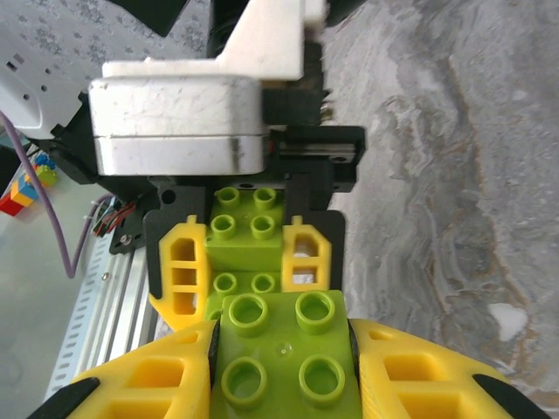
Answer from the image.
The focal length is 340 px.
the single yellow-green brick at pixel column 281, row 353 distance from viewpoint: 0.077 meters
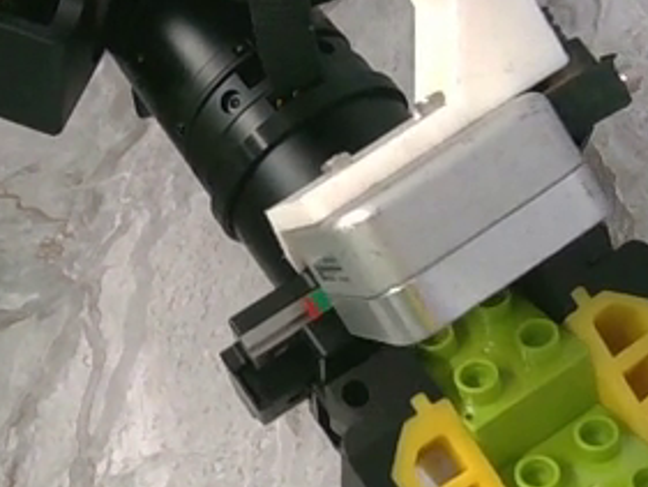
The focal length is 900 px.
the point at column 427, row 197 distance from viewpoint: 0.141 meters
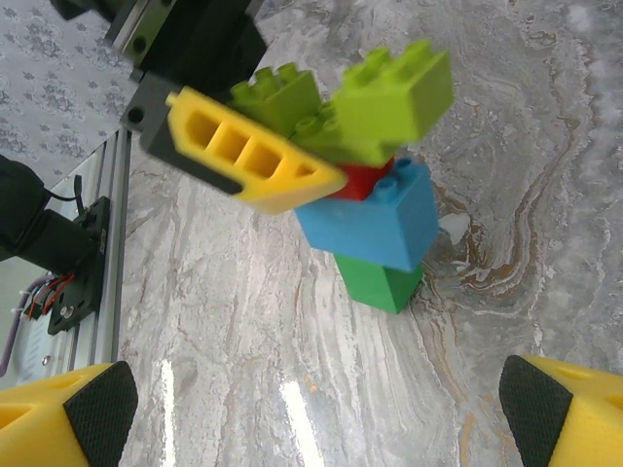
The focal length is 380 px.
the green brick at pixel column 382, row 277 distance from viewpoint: 0.187 meters
